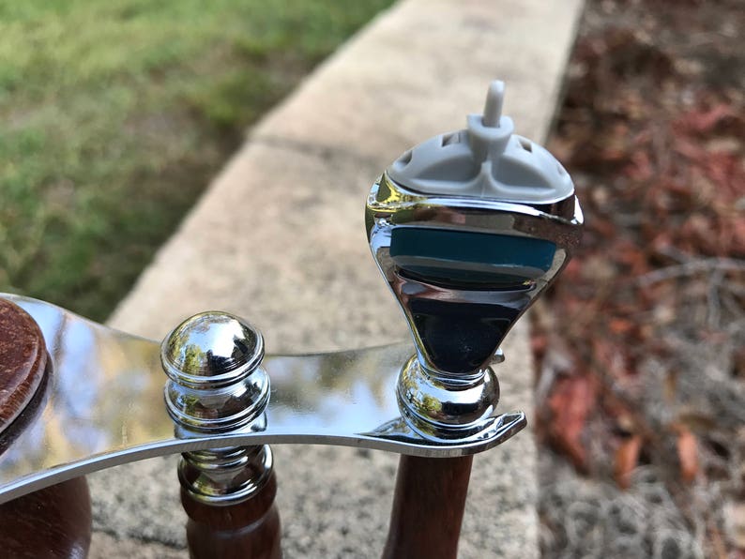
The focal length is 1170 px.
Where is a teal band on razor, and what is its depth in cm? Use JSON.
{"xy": [471, 248], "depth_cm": 14.3}
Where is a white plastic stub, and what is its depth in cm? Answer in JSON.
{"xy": [484, 161], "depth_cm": 14.2}
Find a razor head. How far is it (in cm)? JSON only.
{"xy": [470, 237], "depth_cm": 14.2}
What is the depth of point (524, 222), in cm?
14.1
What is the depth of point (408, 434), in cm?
16.5
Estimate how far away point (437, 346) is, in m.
0.16
